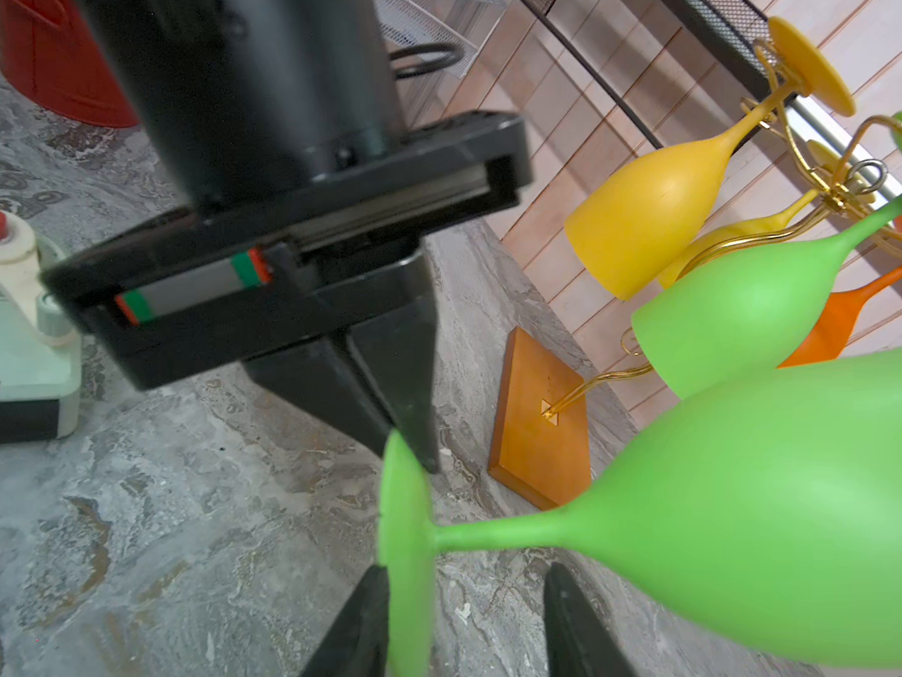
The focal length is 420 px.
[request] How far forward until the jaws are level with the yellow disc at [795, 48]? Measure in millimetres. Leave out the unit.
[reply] 228
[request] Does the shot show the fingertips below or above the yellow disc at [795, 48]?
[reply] below
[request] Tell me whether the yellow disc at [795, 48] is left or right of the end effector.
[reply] right
